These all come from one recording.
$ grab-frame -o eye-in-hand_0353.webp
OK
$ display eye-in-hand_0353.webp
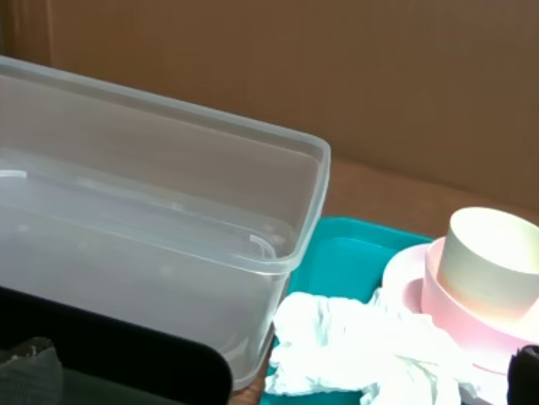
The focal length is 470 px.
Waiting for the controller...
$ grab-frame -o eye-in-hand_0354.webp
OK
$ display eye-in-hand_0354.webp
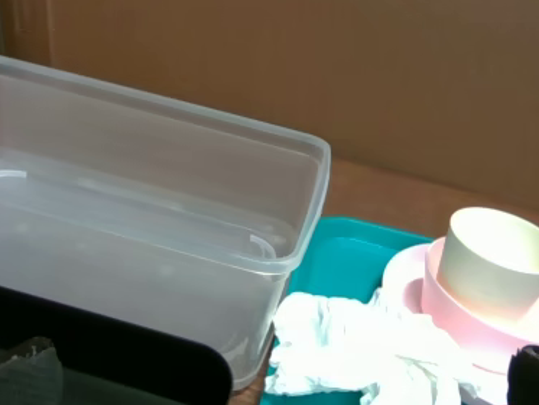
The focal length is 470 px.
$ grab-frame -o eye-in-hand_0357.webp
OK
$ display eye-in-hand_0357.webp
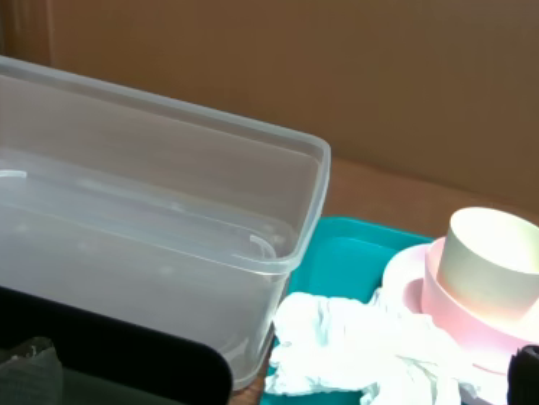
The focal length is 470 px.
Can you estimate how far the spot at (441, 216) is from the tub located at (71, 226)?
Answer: 0.406 m
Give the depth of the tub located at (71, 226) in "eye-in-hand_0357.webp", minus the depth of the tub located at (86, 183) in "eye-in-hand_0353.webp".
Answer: -0.187 m
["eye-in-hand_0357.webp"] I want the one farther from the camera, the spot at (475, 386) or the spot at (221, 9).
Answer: the spot at (221, 9)
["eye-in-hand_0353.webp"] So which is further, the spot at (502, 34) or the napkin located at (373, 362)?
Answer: the spot at (502, 34)
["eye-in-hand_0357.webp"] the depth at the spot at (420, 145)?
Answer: 0.591 m
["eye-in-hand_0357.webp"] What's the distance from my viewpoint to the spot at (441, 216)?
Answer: 0.531 m
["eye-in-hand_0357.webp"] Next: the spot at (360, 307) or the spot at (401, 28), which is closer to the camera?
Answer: the spot at (360, 307)
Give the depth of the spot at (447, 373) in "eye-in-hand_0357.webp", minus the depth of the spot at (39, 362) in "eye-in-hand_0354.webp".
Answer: 0.187 m
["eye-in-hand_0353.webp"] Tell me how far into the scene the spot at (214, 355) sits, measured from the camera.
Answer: 0.248 m
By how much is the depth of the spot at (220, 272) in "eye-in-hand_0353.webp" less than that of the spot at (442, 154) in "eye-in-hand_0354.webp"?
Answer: 0.339 m
